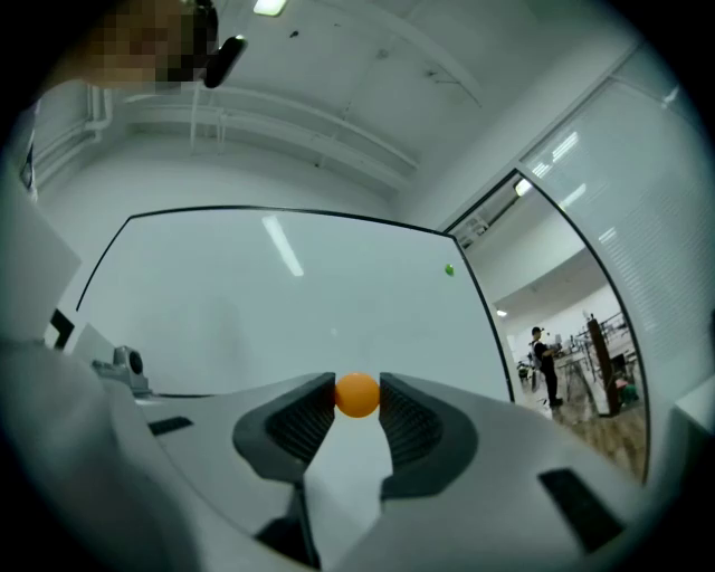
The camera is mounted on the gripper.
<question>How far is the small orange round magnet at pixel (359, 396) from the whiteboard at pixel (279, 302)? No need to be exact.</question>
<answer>24 centimeters.</answer>
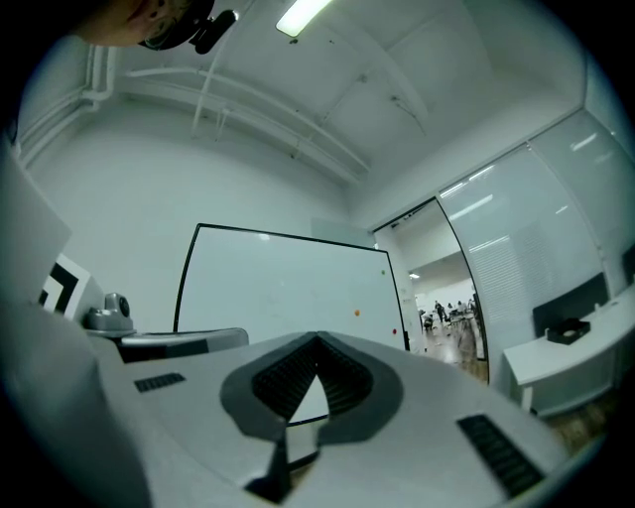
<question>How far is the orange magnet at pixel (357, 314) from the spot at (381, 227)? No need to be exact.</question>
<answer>144 centimeters.</answer>
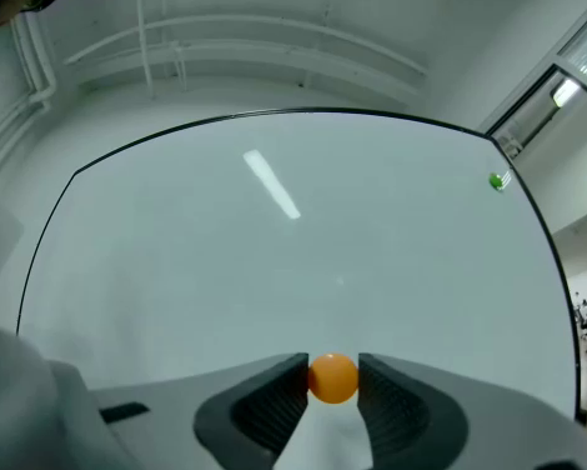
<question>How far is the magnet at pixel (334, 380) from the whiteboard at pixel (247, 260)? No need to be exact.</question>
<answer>14 centimeters.</answer>
